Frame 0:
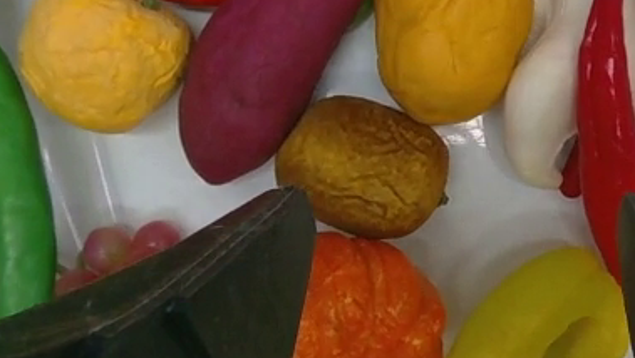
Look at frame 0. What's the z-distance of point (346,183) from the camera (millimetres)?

about 280 millimeters

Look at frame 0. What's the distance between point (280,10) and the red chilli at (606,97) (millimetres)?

about 124 millimeters

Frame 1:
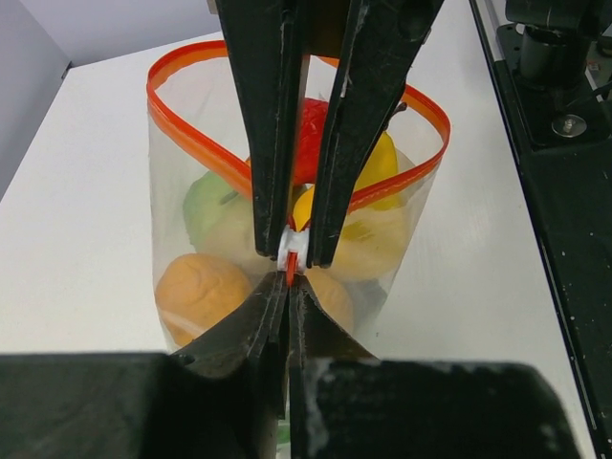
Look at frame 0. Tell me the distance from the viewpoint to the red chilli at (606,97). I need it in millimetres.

about 246 millimeters

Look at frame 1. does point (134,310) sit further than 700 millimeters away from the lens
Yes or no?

no

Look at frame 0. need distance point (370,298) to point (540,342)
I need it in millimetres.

about 67 millimeters

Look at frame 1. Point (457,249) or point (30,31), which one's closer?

point (457,249)

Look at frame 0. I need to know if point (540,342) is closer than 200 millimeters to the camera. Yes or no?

no

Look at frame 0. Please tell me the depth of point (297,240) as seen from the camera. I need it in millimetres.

about 146 millimeters

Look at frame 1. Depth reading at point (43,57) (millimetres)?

about 757 millimeters

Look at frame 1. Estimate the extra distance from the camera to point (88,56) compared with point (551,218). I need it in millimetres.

about 430 millimeters

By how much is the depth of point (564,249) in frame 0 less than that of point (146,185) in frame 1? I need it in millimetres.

260 millimeters

